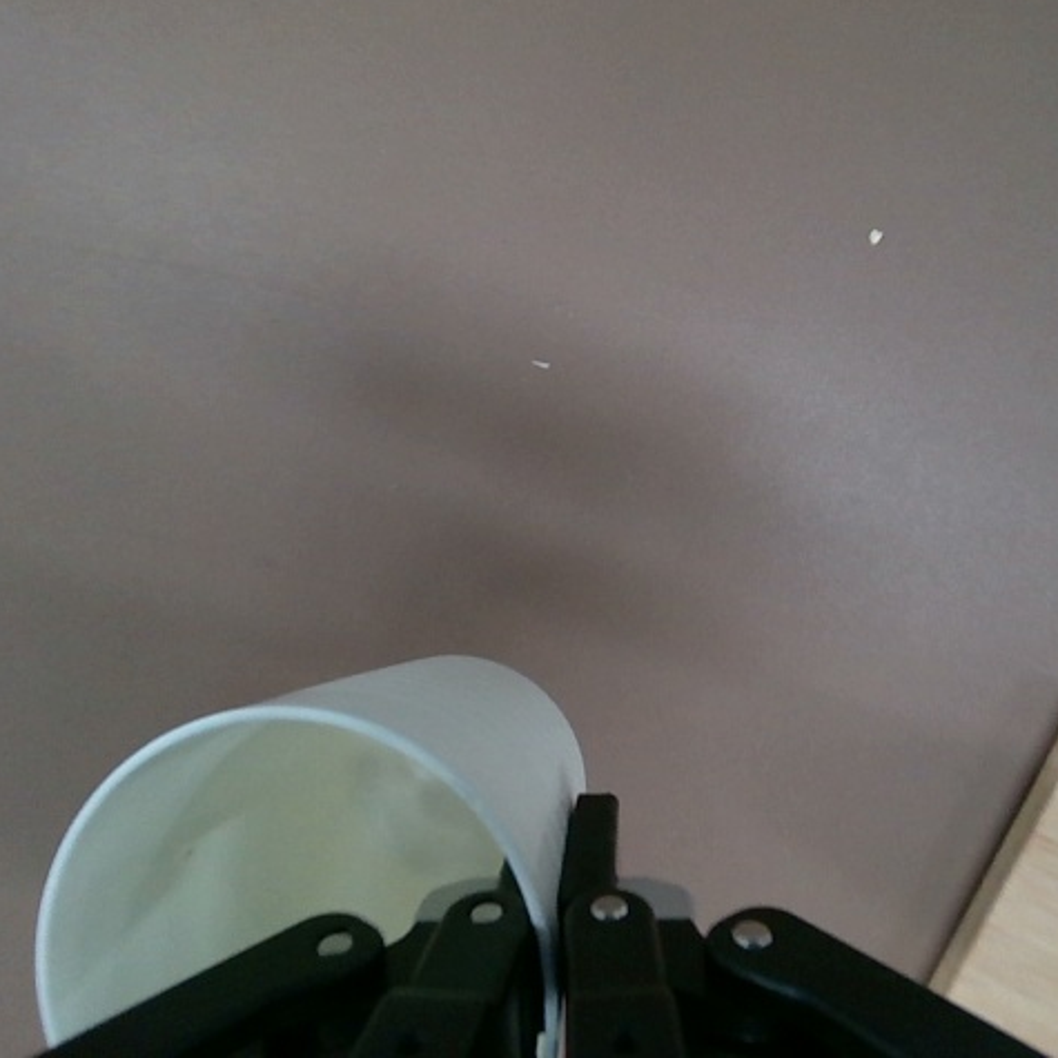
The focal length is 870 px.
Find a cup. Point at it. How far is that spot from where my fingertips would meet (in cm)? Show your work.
Where the fingertips would meet: at (567, 840), depth: about 16.4 cm
Cup: at (368, 791), depth: about 20.2 cm
Forward = object depth - fingertip depth = 20.2 - 16.4 = 3.8 cm
Right of the fingertips: about -4.9 cm
Down from the fingertips: about 0.2 cm
Total distance = sqrt(forward^2 + right^2 + down^2) = sqrt(3.8^2 + (-4.9)^2 + 0.2^2) = 6.2 cm
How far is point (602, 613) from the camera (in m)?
0.32
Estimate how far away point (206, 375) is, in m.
0.33
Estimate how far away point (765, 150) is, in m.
0.30
